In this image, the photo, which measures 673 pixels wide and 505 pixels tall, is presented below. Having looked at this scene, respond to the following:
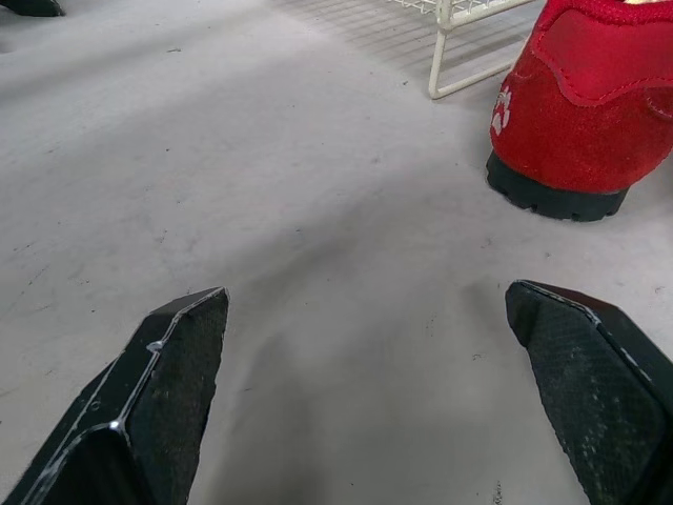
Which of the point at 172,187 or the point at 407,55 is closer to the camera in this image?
the point at 172,187

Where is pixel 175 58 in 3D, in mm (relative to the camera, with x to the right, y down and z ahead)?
(-102, -124, 257)

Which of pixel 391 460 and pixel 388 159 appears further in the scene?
pixel 388 159

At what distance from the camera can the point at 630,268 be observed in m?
0.133

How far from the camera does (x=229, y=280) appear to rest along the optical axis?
137mm

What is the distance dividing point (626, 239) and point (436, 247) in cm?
6.7

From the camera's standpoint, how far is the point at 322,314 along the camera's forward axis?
12.6 cm

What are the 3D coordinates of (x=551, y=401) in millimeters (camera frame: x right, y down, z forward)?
(45, 31, 85)

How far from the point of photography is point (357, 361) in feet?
0.377

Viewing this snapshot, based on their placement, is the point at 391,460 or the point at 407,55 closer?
the point at 391,460

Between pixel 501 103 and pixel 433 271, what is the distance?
65 mm

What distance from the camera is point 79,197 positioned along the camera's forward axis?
0.170m

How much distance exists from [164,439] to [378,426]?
0.054 metres

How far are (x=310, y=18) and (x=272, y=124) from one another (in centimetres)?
14.2

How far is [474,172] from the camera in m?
0.170

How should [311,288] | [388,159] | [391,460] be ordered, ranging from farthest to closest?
[388,159], [311,288], [391,460]

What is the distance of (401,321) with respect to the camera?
123 mm

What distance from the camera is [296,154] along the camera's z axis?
0.184 m

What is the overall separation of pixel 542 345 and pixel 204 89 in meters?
0.214

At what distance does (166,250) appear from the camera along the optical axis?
14.8 centimetres

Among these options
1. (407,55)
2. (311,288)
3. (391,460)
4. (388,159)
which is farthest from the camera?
(407,55)

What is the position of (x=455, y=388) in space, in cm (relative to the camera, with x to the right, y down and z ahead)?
(3.1, 3.5, 10.8)

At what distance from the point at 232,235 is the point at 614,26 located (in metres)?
0.133
